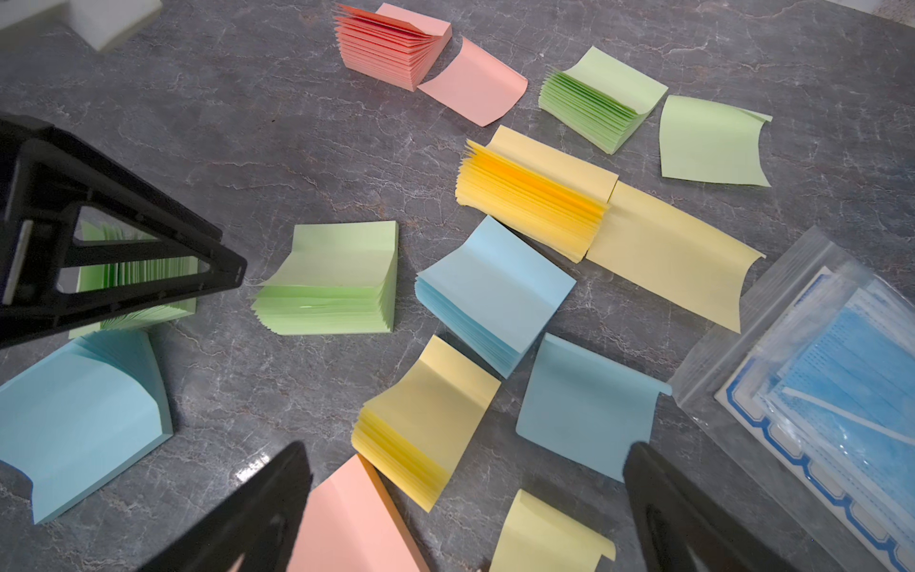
| the salmon-pink page at (472,81) est. width | 8 centimeters |
| the yellow page at (667,248) depth (from camera) | 23 centimeters |
